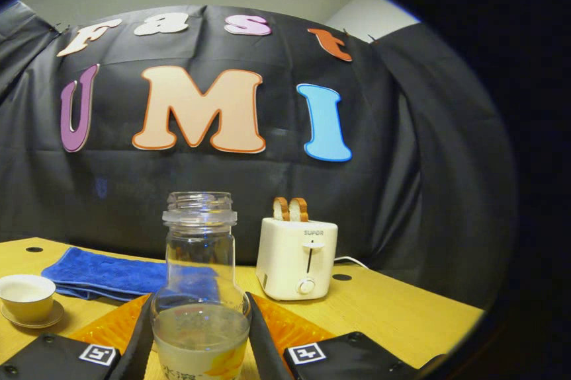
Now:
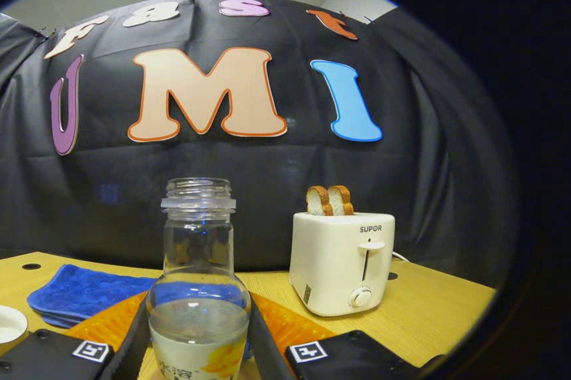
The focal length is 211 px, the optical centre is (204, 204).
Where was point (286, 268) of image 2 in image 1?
[254, 263]
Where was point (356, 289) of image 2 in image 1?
[302, 279]
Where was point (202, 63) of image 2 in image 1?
[200, 83]
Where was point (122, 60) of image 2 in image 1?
[131, 70]
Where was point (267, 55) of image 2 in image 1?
[259, 79]
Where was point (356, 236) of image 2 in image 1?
[302, 238]
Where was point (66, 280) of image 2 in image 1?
[73, 260]
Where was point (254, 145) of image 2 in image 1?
[236, 159]
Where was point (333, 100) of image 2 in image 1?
[311, 122]
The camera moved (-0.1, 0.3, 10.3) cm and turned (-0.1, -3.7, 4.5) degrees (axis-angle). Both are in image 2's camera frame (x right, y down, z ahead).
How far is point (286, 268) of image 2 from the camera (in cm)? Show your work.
Same point in image 1: (254, 263)
Lens distortion: too large to triangulate
Estimated depth ≈ 47.3 cm
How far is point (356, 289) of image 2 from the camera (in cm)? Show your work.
Same point in image 1: (302, 279)
Lens distortion: too large to triangulate
Estimated depth ≈ 20.7 cm
